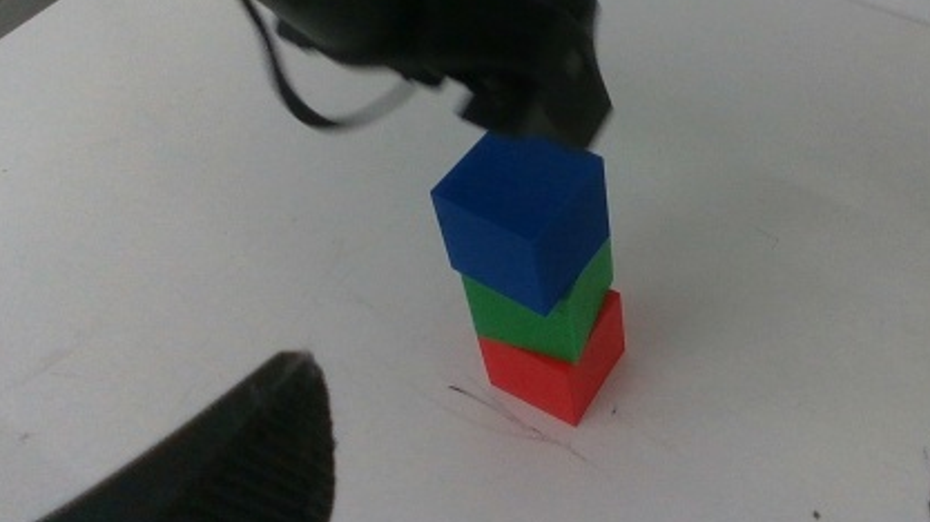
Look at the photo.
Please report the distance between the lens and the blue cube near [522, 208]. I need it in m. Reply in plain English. The depth is 0.373 metres.
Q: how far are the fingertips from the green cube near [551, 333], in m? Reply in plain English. The gap is 0.316 metres.
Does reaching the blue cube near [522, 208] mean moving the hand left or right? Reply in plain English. For the blue cube near [522, 208], it's left.
